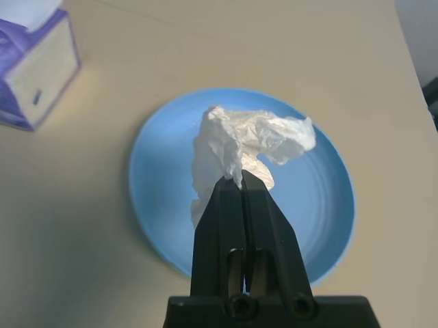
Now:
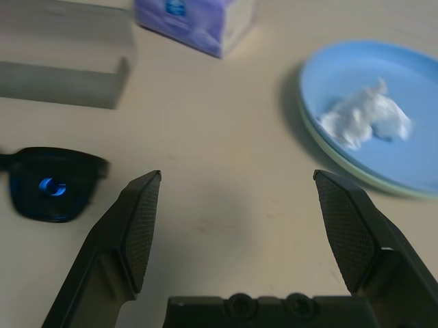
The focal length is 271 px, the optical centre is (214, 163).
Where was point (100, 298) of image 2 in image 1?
on the gripper
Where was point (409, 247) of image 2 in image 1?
on the gripper
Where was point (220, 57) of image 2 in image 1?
[29, 130]
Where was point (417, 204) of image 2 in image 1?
hidden
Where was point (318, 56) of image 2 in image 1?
[154, 122]
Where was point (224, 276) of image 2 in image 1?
out of view
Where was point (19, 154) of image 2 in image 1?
out of view
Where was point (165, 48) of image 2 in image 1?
out of view
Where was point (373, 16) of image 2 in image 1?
[226, 37]
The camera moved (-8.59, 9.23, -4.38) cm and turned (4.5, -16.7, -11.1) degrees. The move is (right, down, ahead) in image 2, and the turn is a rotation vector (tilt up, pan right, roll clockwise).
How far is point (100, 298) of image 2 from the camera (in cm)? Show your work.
Same point in image 1: it moves with the camera, so can't triangulate
Depth ≈ 7.3 cm
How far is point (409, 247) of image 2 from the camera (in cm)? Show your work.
Same point in image 1: it moves with the camera, so can't triangulate
Depth ≈ 7.6 cm
